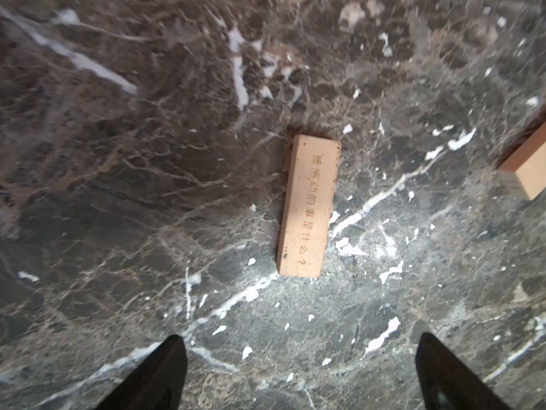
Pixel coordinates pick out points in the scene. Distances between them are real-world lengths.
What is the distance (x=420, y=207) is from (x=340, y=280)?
7.0cm

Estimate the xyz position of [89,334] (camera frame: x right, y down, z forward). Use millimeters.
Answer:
(-103, 68, 173)

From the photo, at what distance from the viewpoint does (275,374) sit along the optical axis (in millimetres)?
191

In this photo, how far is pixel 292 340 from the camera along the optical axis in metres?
0.187

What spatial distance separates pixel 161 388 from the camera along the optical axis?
86mm

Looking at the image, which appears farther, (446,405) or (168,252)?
(168,252)

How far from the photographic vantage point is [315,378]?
19.4 cm

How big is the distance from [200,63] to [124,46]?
3.7 cm

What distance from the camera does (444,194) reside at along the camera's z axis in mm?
178

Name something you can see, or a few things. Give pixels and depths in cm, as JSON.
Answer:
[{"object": "loose tan block", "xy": [307, 208], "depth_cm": 15.6}]

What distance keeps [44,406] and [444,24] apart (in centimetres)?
31.6

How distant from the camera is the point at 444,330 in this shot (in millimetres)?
199

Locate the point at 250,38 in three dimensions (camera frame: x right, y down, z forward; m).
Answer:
(-0.011, -0.084, 0.149)

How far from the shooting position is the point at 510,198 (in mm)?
183

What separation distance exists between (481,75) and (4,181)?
0.906 feet

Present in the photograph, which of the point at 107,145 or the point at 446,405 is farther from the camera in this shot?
the point at 107,145

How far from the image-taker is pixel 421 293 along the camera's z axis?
0.625ft

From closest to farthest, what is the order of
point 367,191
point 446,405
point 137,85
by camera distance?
point 446,405
point 137,85
point 367,191
